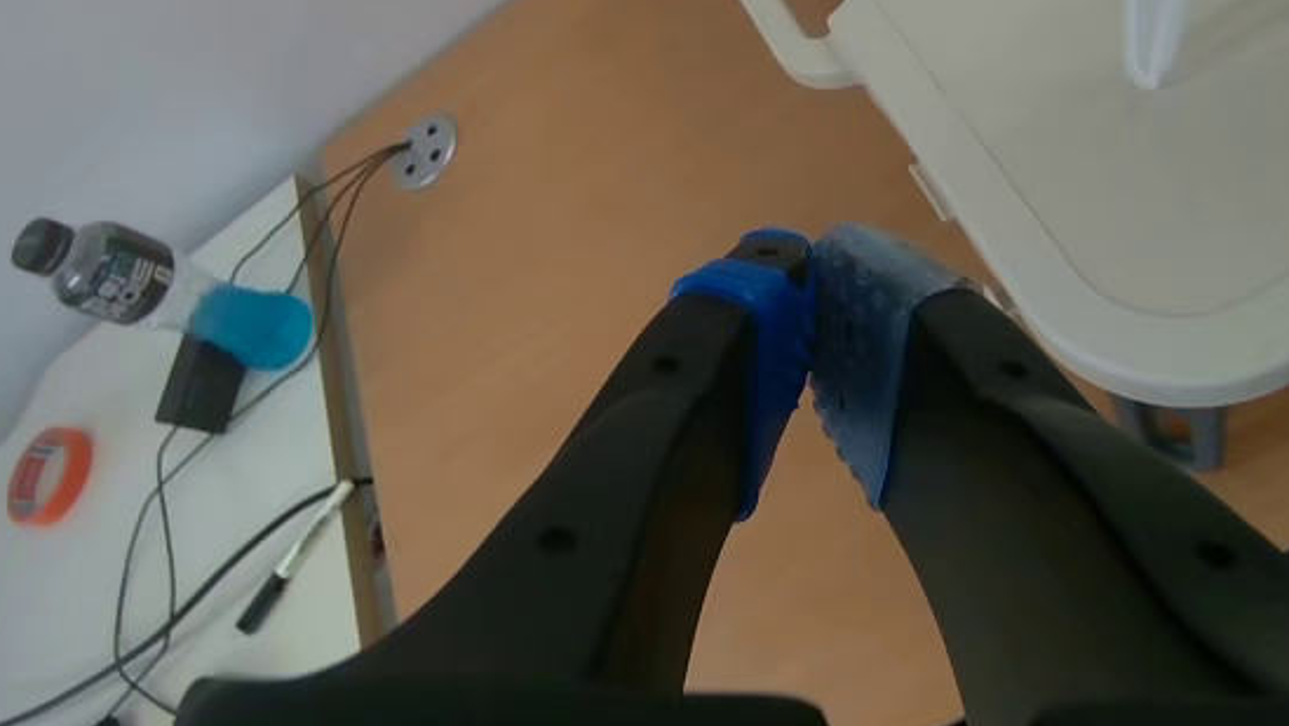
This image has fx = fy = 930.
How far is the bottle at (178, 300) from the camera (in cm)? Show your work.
True span ≈ 22.4 cm
Opposite edges: (18, 234), (303, 352)
Span in the image = √((303 - 18)² + (352 - 234)²) = 308 px
Distance = focal length × true span / span in the image = 930 × 22.4 / 308 = 67.6 cm
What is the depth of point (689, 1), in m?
0.754
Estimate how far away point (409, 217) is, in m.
0.807
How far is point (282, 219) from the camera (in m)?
0.877
